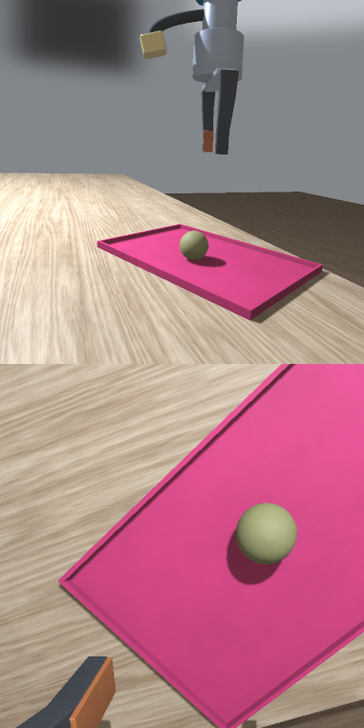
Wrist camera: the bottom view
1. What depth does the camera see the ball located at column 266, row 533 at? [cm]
Roughly 24.2 cm.
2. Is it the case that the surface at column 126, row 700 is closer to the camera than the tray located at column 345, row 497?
No.
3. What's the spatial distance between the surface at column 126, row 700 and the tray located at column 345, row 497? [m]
Straight line: 0.252 m.
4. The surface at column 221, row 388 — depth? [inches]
Roughly 10.4 in from the viewpoint.
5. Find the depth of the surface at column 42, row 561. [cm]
32.1 cm or so.
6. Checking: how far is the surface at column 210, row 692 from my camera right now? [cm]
The depth is 33.0 cm.
